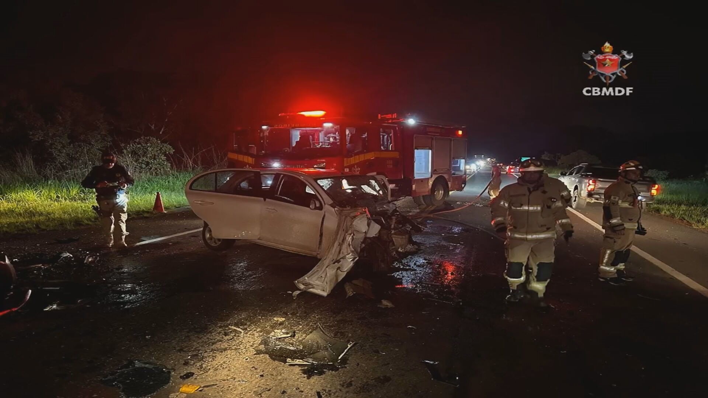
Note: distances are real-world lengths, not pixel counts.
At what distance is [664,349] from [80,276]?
6.36 m

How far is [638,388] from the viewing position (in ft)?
10.6

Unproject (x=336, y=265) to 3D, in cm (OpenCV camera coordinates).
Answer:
(-20, 77, 534)

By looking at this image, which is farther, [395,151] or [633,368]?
[395,151]

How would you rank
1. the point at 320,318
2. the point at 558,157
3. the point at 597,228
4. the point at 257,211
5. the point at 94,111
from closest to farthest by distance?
1. the point at 320,318
2. the point at 257,211
3. the point at 597,228
4. the point at 94,111
5. the point at 558,157

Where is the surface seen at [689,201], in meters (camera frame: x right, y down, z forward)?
(11.22, 0.08, 15.64)

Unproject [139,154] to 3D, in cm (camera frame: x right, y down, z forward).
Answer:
(-825, -171, 1795)

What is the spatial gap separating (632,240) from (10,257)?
28.0 ft

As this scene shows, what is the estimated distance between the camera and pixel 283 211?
20.8 feet

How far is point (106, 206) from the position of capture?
7352mm

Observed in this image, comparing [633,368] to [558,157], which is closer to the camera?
[633,368]

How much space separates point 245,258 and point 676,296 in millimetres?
5526

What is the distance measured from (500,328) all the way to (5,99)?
2151 centimetres

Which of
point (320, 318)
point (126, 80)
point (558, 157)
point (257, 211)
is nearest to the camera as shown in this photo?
point (320, 318)

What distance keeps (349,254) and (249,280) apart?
1342mm

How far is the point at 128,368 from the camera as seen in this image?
136 inches

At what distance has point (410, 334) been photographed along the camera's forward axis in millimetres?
4156

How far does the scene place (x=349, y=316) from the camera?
4.61 meters

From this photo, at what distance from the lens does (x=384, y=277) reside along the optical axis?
5.97 metres

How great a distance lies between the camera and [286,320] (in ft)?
14.7

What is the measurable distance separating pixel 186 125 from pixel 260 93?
18.2 ft

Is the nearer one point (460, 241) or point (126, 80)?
point (460, 241)

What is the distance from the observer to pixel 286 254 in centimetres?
723
